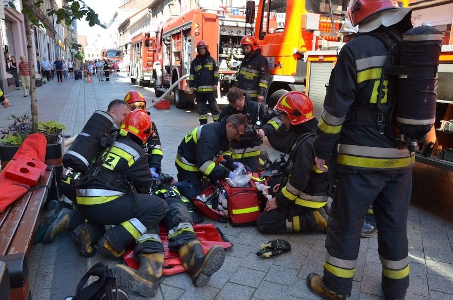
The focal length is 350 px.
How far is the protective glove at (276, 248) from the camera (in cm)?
305.7
